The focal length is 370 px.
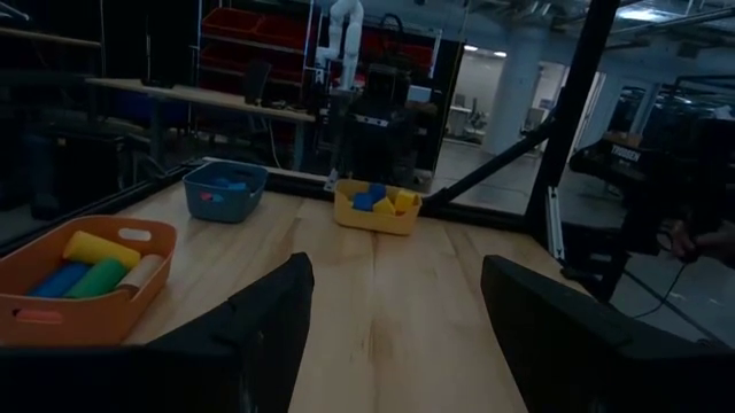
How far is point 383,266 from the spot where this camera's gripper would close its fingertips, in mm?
422

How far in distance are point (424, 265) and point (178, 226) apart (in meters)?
0.362

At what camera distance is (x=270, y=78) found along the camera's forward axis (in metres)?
3.316

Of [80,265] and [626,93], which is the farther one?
[626,93]

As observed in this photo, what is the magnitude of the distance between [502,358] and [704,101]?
191.18 inches

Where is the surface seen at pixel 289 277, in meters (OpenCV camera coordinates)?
(-0.019, 0.016, 0.088)

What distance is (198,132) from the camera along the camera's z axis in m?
3.408

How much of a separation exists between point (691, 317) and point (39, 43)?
15.991ft

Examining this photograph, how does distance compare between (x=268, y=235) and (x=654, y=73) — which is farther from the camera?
(x=654, y=73)

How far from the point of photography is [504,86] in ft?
13.237

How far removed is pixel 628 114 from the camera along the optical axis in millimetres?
3996

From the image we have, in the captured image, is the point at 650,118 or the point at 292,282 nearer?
the point at 292,282

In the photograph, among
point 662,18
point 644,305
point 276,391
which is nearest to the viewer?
point 276,391

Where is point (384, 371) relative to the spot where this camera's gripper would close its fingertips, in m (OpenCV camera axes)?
(0.002, 0.127, 0.227)

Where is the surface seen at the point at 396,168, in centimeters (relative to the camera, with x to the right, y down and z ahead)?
(5.3, -8.5, 74.7)

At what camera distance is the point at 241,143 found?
11.044ft

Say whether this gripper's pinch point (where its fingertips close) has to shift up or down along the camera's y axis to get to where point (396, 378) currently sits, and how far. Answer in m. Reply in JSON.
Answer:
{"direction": "down", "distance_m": 0.130}

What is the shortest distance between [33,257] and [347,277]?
31.5cm

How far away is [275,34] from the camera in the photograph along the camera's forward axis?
3.259 metres

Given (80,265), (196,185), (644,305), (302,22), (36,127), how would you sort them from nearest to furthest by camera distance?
(80,265) < (196,185) < (36,127) < (644,305) < (302,22)

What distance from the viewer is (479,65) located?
4006 millimetres

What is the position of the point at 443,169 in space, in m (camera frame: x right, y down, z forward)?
(0.683, -0.383, 3.461)

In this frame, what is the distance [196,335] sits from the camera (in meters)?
0.060

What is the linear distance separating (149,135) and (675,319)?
13.403ft

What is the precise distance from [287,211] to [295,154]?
7.984 ft

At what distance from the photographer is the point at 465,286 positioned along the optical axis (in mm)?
517

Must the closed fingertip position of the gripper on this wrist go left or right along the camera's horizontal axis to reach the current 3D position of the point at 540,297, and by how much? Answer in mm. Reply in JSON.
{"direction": "right", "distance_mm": 26}
